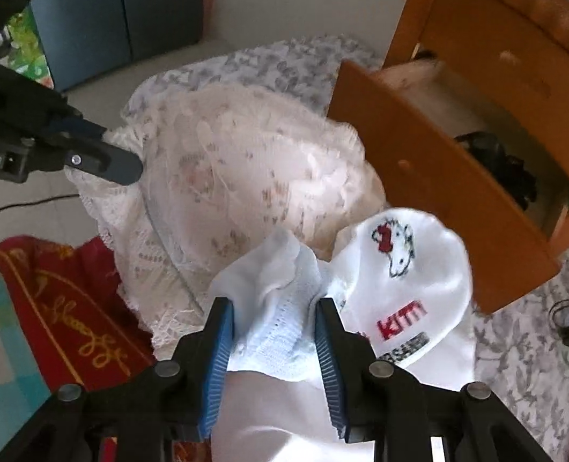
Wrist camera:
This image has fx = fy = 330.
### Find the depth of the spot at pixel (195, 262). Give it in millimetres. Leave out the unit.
153

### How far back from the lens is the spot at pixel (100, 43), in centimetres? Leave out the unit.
119.7

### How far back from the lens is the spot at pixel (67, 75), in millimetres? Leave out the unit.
1200

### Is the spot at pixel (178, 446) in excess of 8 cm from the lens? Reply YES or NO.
YES.

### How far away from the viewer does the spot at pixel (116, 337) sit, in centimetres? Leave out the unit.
18.6

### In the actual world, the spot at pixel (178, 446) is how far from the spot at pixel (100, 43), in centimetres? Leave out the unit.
165.7

